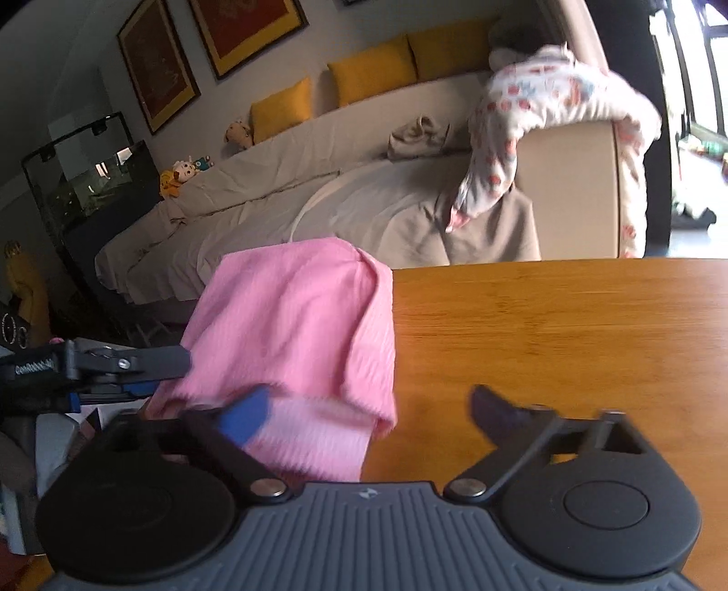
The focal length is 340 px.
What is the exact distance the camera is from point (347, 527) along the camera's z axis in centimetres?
4.4

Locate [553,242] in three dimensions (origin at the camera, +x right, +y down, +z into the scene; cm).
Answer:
(39.3, -14.3, 63.5)

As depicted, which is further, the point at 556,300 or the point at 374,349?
the point at 556,300

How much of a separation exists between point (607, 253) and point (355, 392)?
2.305 feet

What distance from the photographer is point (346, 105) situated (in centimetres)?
129.4

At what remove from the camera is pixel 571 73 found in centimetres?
42.2

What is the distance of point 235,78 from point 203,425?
2095 mm

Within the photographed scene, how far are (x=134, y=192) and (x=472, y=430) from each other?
9.011ft

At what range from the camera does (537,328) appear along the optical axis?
20.8cm

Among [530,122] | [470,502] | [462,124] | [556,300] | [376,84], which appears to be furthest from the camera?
[376,84]

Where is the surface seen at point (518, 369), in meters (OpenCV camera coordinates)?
(0.089, 0.036, 0.187)

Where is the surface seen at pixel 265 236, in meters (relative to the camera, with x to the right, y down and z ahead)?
(-0.325, -0.230, 1.020)

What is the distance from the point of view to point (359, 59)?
3.897ft

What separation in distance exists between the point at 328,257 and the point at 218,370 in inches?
4.62

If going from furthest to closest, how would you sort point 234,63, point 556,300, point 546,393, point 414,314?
point 234,63 > point 414,314 > point 556,300 > point 546,393

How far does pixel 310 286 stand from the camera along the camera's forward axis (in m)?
0.22

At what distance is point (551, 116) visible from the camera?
1.497ft

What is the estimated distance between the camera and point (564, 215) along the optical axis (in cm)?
59.0

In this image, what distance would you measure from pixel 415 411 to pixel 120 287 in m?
2.17

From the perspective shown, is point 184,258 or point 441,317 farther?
point 184,258

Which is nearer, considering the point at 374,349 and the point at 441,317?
the point at 374,349

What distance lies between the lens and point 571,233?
60.8 cm

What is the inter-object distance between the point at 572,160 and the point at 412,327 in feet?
1.73
